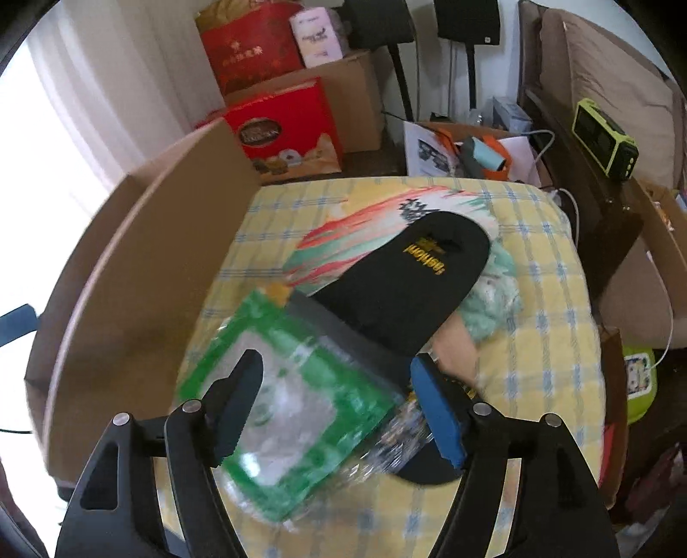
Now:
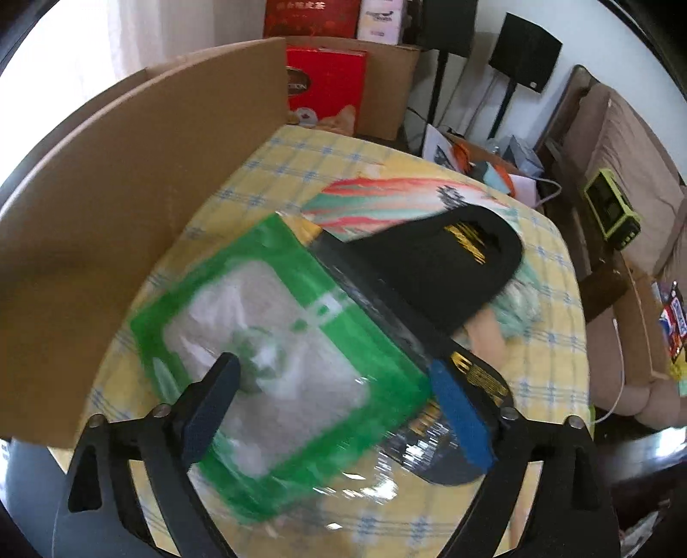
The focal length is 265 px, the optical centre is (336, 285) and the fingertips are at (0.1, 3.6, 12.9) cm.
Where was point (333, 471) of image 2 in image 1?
[324, 477]
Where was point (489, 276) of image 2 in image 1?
[453, 283]
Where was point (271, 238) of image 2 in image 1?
[255, 308]
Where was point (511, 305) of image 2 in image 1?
[484, 304]
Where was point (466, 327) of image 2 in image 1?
[433, 342]
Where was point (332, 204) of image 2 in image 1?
[307, 257]
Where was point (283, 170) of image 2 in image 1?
[264, 237]
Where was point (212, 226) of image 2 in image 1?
[220, 303]
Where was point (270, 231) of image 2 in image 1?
[254, 303]
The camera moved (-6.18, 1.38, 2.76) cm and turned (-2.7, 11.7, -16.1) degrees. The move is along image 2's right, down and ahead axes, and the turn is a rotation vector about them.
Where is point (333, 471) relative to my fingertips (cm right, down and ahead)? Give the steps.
Same point in image 1: (324, 477)
Lens distortion: too large to triangulate
Estimated depth ≈ 9.6 cm
Right of the camera ≈ -0.1 cm
Down from the camera ≈ 8.2 cm
Offset = (right, down, depth) - fingertips = (-0.1, 8.2, 9.6) - (0.1, 3.6, 12.9) = (-0.2, 4.6, -3.3) cm
Between the fingers? no
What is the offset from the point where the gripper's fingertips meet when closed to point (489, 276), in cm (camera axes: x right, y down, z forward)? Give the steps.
Same point in image 1: (453, 283)
Lens distortion: too large to triangulate
Estimated depth ≈ 15.7 cm
Right of the camera ≈ 10.3 cm
Down from the camera ≈ -0.6 cm
Offset = (right, down, depth) - fingertips = (10.3, -0.6, 15.7) - (0.1, 3.6, 12.9) = (10.2, -4.2, 2.8) cm
Between the fingers? no
